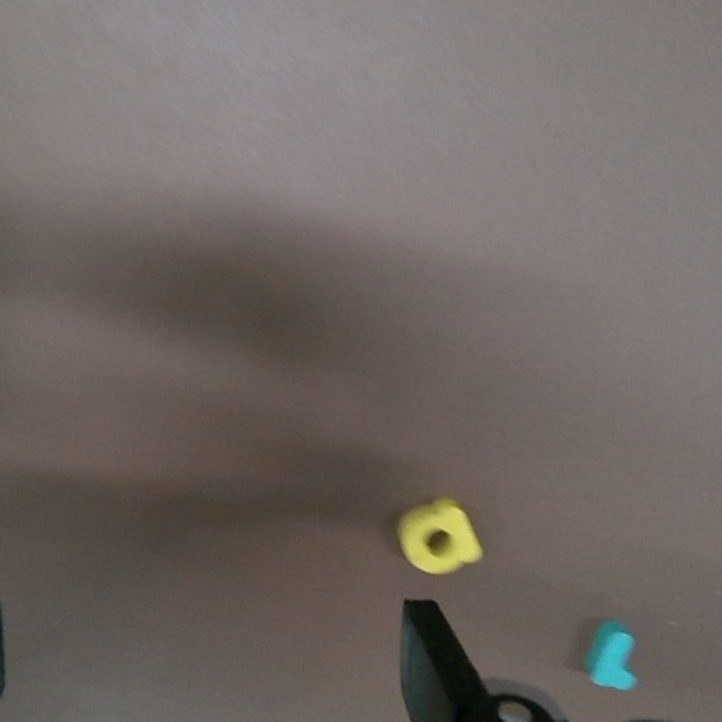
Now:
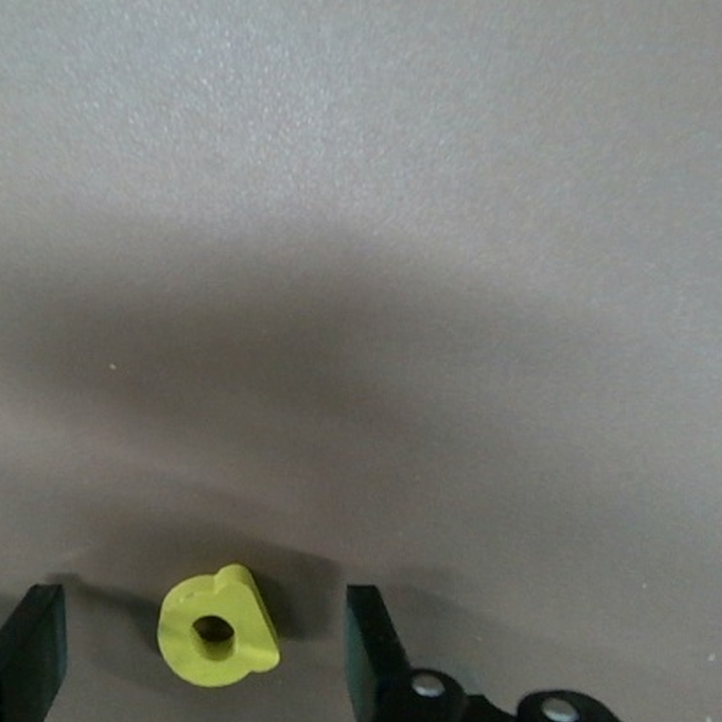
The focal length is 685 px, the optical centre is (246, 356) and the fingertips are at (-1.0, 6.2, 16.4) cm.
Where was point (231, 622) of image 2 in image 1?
[451, 533]
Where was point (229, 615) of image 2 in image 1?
[450, 529]
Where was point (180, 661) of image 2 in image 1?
[418, 558]
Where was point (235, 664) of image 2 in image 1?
[453, 560]
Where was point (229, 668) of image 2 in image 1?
[449, 562]
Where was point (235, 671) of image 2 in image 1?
[453, 564]
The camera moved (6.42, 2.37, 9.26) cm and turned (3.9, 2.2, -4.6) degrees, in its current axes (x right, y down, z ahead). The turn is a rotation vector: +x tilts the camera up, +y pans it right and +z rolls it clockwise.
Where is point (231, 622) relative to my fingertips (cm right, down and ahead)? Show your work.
In image 1: (451, 533)
Lens distortion: small
Without the rotation = (451, 533) rotated by (-3.9, -2.2, 4.6) degrees = (410, 597)
Shift in x = 410 - 231 = 179 px
Pixels from centre = 410 - 246 = 164 px
Depth = (focal length × move right - pixels from centre × move ahead) / shift = (685 × 6.42 - 164 × 9.26) / 179 = (4397.7 - 1518.64) / 179 = 2879.06 / 179 = 16.1 cm
Right of the camera = (x - centre x) × depth / focal length = (231 - 246) × 16.1 / 685 = -0.4 cm
Down from the camera = (y - centre y) × depth / focal length = (622 - 356) × 16.1 / 685 = 6.3 cm
Offset = (right, down, depth) - fingertips = (-0.4, 6.3, 16.1) - (-1.0, 6.2, 16.4) = (0.6, 0.1, -0.3) cm
Between the fingers? yes
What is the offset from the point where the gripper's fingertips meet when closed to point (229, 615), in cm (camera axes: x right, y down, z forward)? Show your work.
In image 1: (450, 529)
Lens distortion: small
Without the rotation = (450, 529) rotated by (-3.9, -2.2, 4.6) degrees = (409, 592)
Shift in x = 409 - 229 = 180 px
Pixels from centre = 409 - 246 = 163 px
Depth = (focal length × move right - pixels from centre × move ahead) / shift = (685 × 6.42 - 163 × 9.26) / 180 = (4397.7 - 1509.38) / 180 = 2888.32 / 180 = 16.0 cm
Right of the camera = (x - centre x) × depth / focal length = (229 - 246) × 16.0 / 685 = -0.4 cm
Down from the camera = (y - centre y) × depth / focal length = (615 - 356) × 16.0 / 685 = 6.0 cm
Offset = (right, down, depth) - fingertips = (-0.4, 6.0, 16.0) - (-1.0, 6.2, 16.4) = (0.6, -0.2, -0.4) cm
Between the fingers? yes
